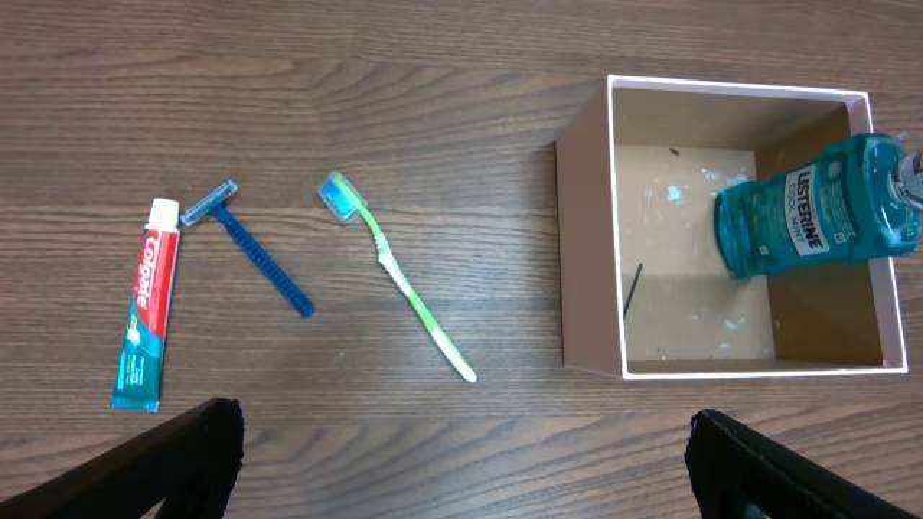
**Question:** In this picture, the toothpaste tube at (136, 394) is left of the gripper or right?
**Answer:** Left.

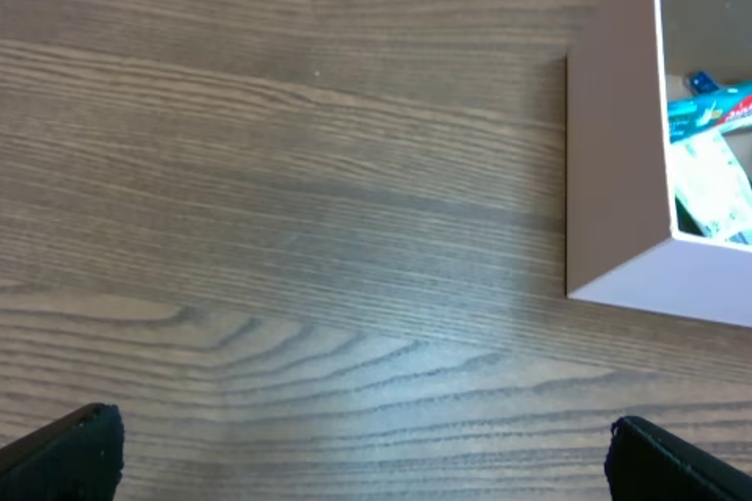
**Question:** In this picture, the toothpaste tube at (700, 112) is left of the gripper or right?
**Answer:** Right.

